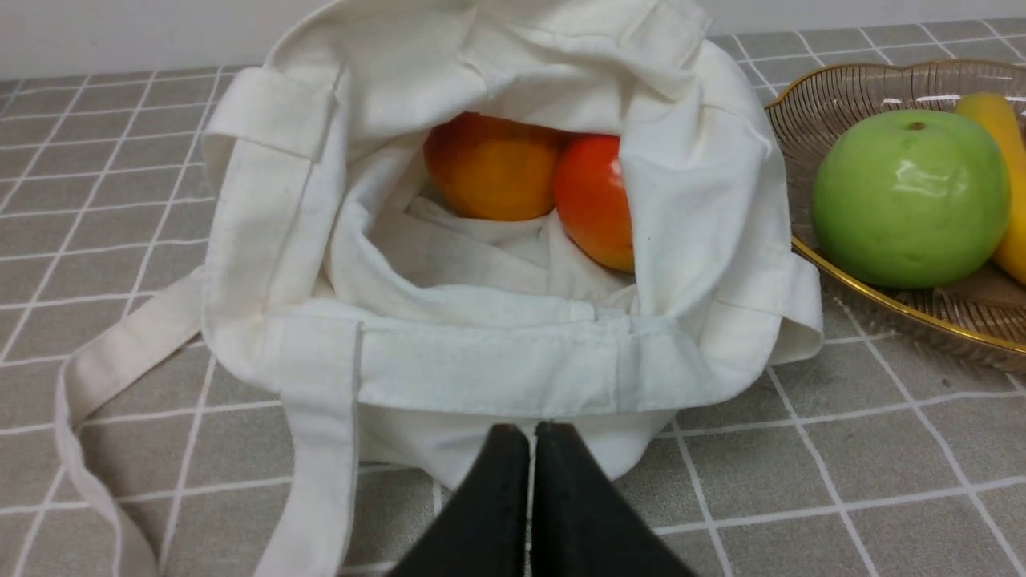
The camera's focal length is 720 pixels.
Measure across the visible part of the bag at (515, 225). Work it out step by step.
Physical span ≈ 28.3 cm
Edge pixels: (58, 384), (773, 136)
Span in pixels = √((773 − 58)² + (384 − 136)²) = 757 px
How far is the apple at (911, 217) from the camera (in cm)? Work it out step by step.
Physical span ≈ 7.6 cm
Edge pixels: (911, 110), (911, 288)
Span in pixels = 288 − 110 = 178 px
Depth = focal length × physical span / span in pixels = 720 × 7.6 / 178 = 30.7 cm
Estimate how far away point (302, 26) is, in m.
0.237
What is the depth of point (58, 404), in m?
0.276
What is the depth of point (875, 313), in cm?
31.4
